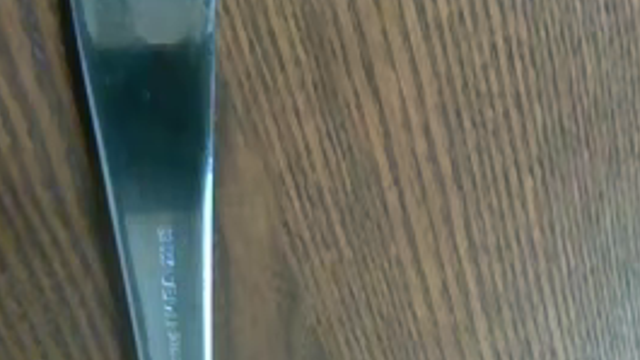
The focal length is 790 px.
Prompt: what is distance of point x=361, y=189 to the camera
In centimetres, please.
Response: 12.3 cm

Prompt: Distance of point x=206, y=146 from camera < 18 cm?
Response: yes

Prompt: Work out how far point x=503, y=334 is from the camera's viewpoint. In centimetres, please.
Response: 13.7 cm

Prompt: Quick one: depth of point x=433, y=102? In centimetres, please.
Response: 11.8 cm

Prompt: Determine whether point x=387, y=112 is positioned at a distance of less than 20 cm from the camera.
Response: yes

Prompt: How far is point x=387, y=112 to point x=539, y=327? In centimetres, please.
Response: 4.9 cm

